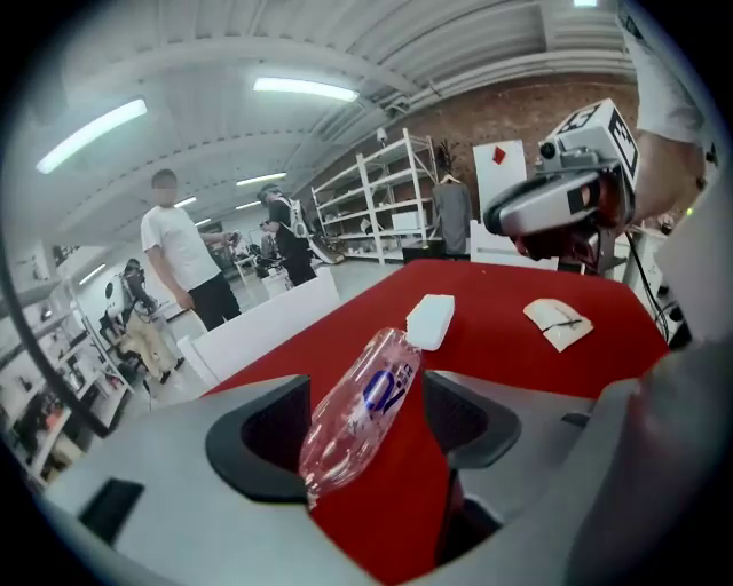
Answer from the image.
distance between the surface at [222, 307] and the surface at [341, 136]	3.5 m
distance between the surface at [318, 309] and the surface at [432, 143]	3.0 m
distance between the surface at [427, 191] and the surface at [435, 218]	0.7 m
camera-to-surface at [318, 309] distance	0.4 m
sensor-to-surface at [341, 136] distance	2.6 m
